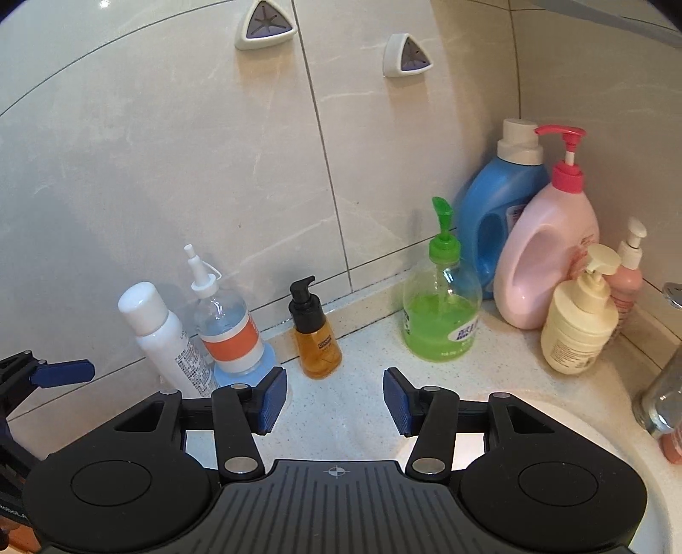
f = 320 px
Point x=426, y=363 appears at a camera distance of 33.4 centimetres.
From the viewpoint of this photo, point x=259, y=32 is 17.2 centimetres away.
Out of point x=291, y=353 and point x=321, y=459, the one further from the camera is point x=291, y=353.
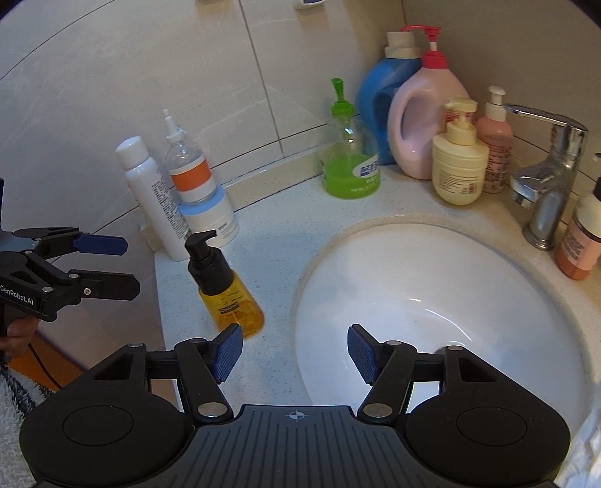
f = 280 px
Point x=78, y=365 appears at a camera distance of 45.1 centimetres.
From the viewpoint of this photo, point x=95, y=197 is 31.6 centimetres away.
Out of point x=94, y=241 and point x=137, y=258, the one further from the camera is point x=137, y=258.
